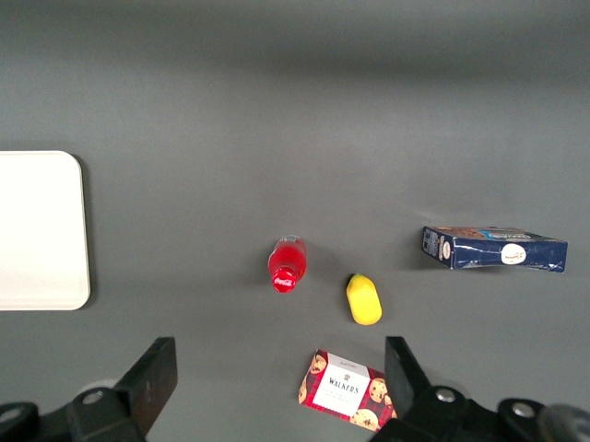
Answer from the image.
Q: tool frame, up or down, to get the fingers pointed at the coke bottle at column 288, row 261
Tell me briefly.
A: Shift down.
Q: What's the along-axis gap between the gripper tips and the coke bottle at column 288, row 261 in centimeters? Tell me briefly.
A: 28.8 centimeters forward.
